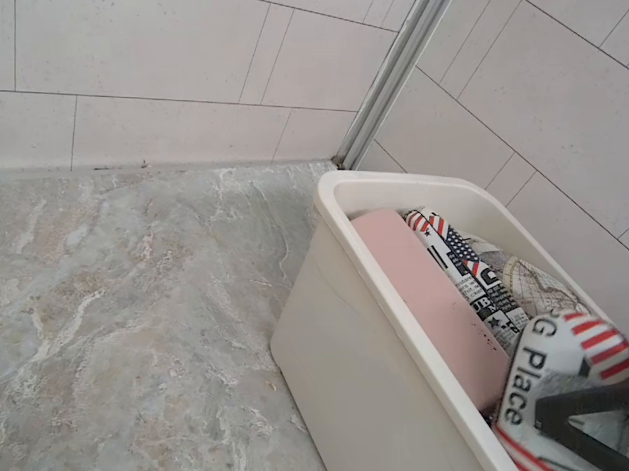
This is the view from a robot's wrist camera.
Tell me the distance from the viewpoint to the upright flag-and-newsprint case at (545, 379). Report lengths in inches.
Answer: 10.4
Tell me the distance from the viewpoint to the spot at (52, 456). Report lengths in inches.
Answer: 11.8
Tell me the distance from the viewpoint to the spot at (590, 164). Report lengths in inches.
Answer: 23.6
Tell me the distance from the viewpoint to the spot at (433, 88). Report lengths in inches.
Answer: 28.6
Tell me the distance from the viewpoint to the cream-white storage box at (352, 396). Report lengths in inches.
Answer: 13.9
Tell me the distance from the viewpoint to the spot at (427, 173). Report lengths in inches.
Answer: 29.3
how far away is the spot at (360, 370) from the camera in this shot
Report lengths in inches.
Answer: 13.6
